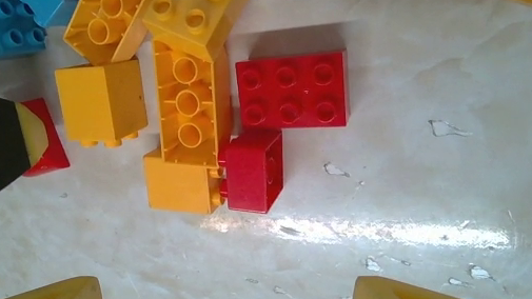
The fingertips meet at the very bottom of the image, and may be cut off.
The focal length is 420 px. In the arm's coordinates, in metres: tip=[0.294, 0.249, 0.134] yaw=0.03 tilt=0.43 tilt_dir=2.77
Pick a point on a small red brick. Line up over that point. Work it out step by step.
Small red brick: at (253, 171)
Spot straight below the gripper: (324, 146)
Error right in the image ≈ -0.026 m
Error up in the image ≈ -0.005 m
Image right, in the arm's axes = (cos(yaw), sin(yaw)) = (cos(0.03), sin(0.03)) = (1.000, 0.030)
Image up, in the arm's axes = (-sin(yaw), cos(yaw)) = (-0.030, 1.000)
Move = error right · image right + error up · image up = -0.026 · (1.000, 0.030) + (-0.005) · (-0.030, 1.000) = (-0.026, -0.006) m
Goal = tip + move = (0.294, 0.249) + (-0.026, -0.006) = (0.268, 0.243) m
Length of the move = √((-0.026)² + (-0.006)²) = 0.027 m
Lined up before moving (within 0.02 m)? 0.027 ≥ 0.02, so no
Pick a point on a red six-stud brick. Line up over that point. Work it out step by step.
Red six-stud brick: at (293, 88)
Spot straight below the gripper: (324, 146)
Error right in the image ≈ -0.012 m
Error up in the image ≈ 0.031 m
Image right, in the arm's axes = (cos(yaw), sin(yaw)) = (cos(0.03), sin(0.03)) = (1.000, 0.030)
Image up, in the arm's axes = (-sin(yaw), cos(yaw)) = (-0.030, 1.000)
Move = error right · image right + error up · image up = -0.012 · (1.000, 0.030) + 0.031 · (-0.030, 1.000) = (-0.013, 0.031) m
Goal = tip + move = (0.294, 0.249) + (-0.013, 0.031) = (0.281, 0.280) m
Length of the move = √((-0.013)² + 0.031²) = 0.034 m
Lined up before moving (within 0.02 m)? 0.034 ≥ 0.02, so no
